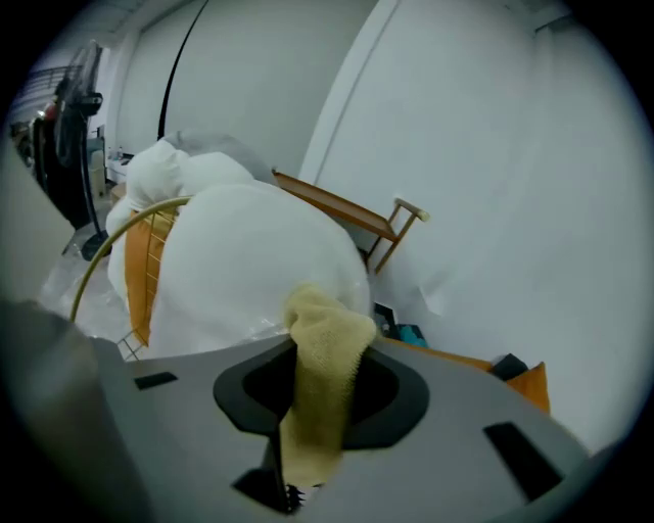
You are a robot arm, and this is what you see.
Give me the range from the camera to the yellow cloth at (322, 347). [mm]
It's 75mm away.

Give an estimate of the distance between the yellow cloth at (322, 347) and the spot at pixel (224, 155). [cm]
About 34.1cm, straight-line.

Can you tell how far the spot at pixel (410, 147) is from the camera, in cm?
62.5cm.

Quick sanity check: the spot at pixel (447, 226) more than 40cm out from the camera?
Yes.

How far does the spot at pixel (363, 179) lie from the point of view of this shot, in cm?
It's roughly 75.8cm from the lens.

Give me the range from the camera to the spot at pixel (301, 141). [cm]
That's 82.8cm.

